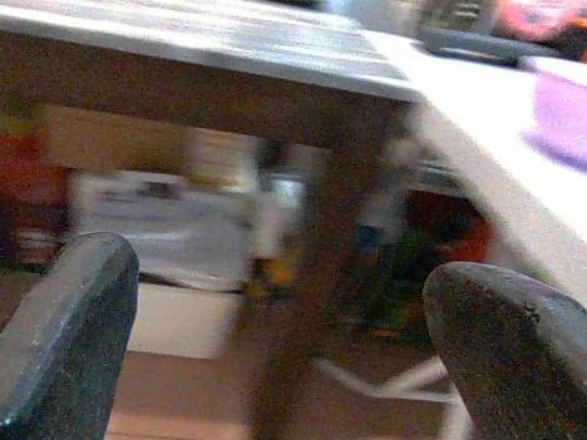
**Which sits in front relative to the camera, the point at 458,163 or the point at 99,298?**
the point at 99,298

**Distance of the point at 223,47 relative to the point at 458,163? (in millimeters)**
251 mm

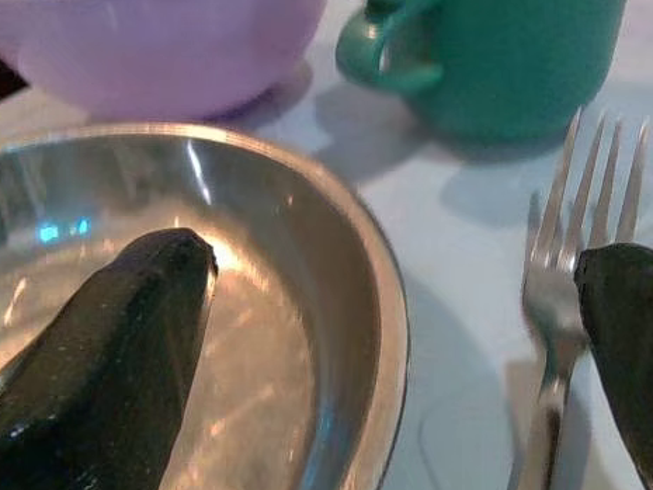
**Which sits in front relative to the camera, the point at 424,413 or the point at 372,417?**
the point at 372,417

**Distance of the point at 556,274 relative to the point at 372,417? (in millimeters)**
70 mm

